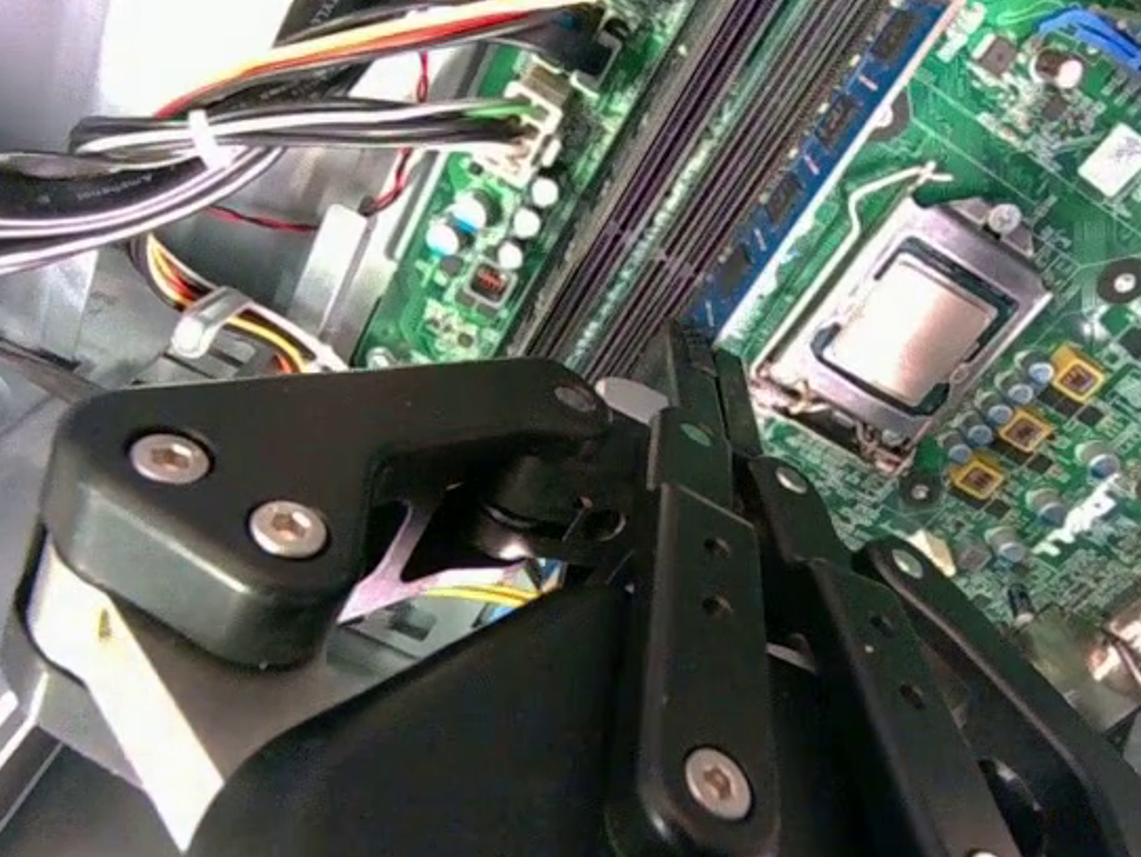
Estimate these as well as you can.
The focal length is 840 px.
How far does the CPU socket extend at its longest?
approximately 7.1 cm

